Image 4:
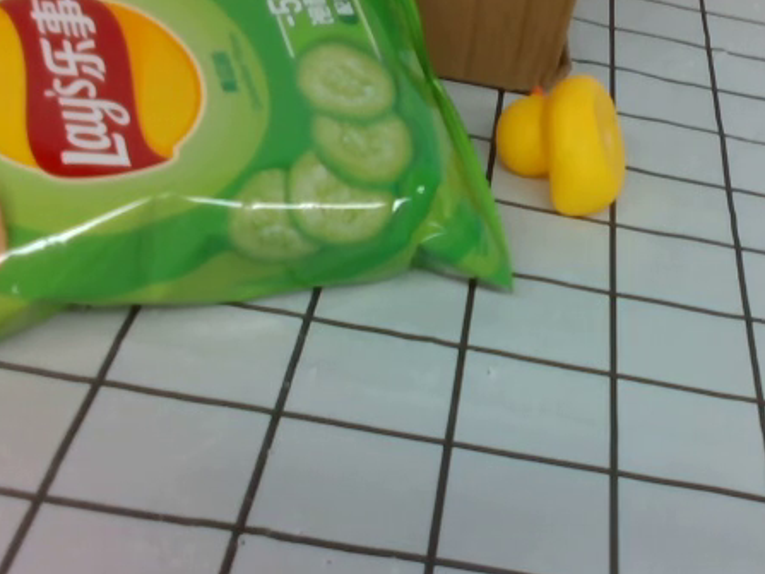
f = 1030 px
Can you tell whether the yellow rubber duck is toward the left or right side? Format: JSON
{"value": "right"}
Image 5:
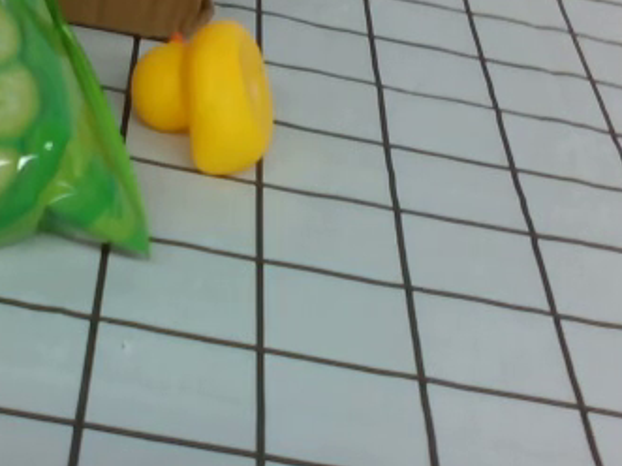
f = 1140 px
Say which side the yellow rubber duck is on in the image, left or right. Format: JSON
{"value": "left"}
